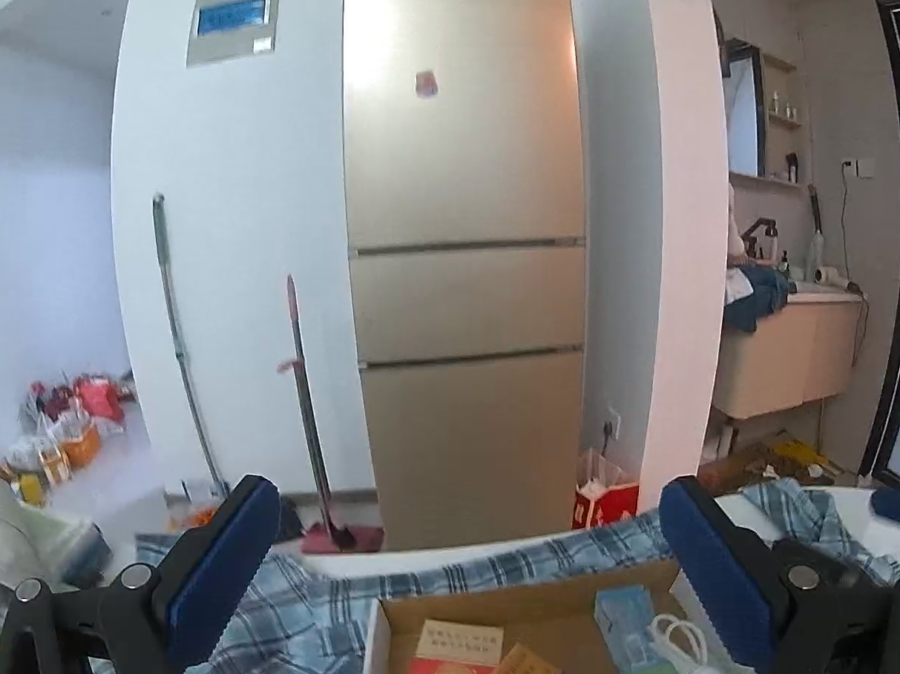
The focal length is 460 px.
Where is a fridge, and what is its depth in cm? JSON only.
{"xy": [461, 78], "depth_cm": 84.5}
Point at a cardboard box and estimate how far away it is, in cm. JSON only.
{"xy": [552, 617], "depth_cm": 29.6}
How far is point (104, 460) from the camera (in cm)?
174.5
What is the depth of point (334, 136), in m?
1.286
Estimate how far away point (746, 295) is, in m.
1.172
